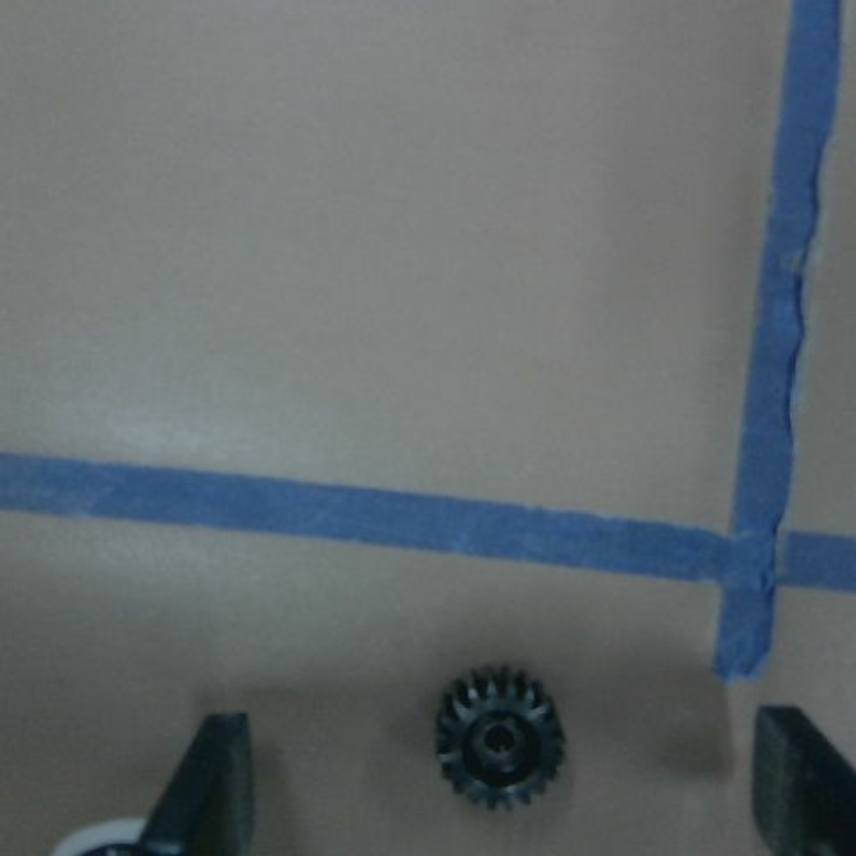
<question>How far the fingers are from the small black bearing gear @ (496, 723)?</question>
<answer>18 mm</answer>
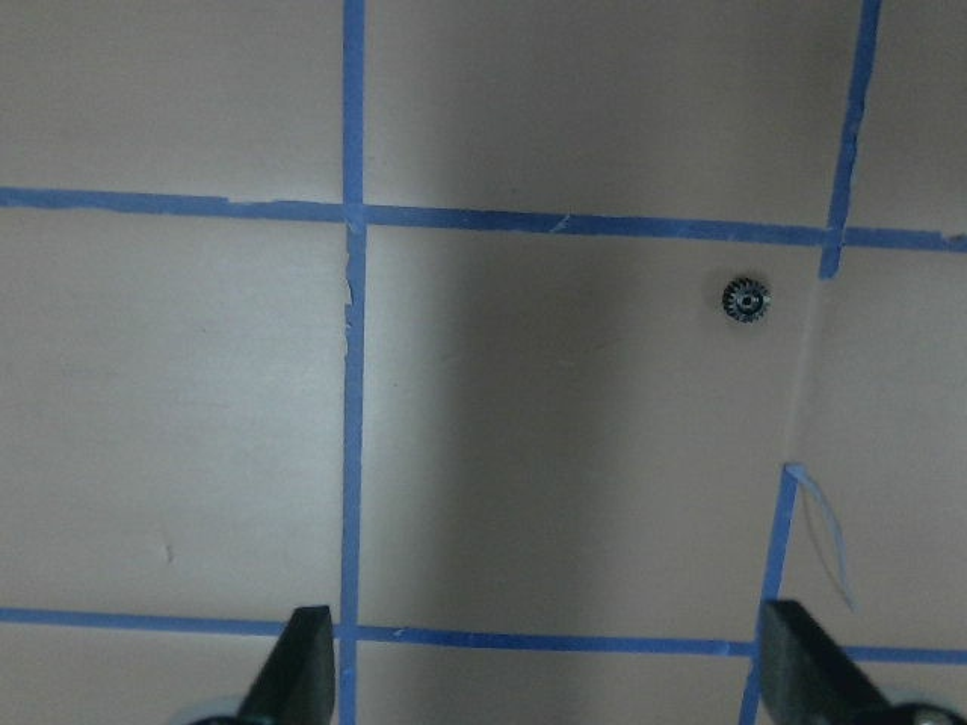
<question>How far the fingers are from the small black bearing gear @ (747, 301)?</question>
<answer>249 mm</answer>
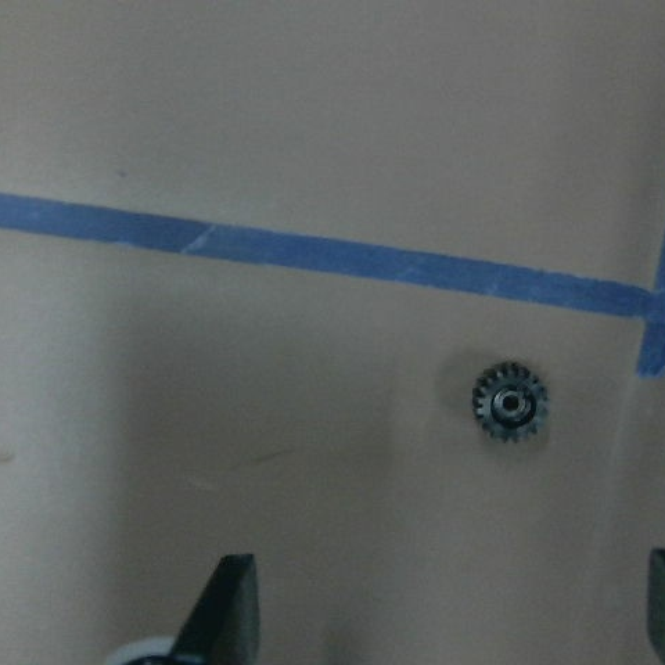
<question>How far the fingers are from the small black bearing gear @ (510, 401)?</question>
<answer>55 mm</answer>
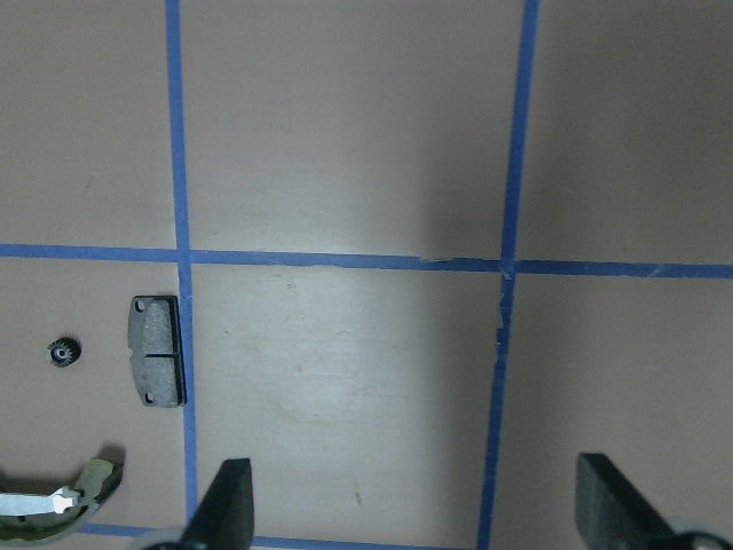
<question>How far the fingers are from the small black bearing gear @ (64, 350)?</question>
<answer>352 mm</answer>
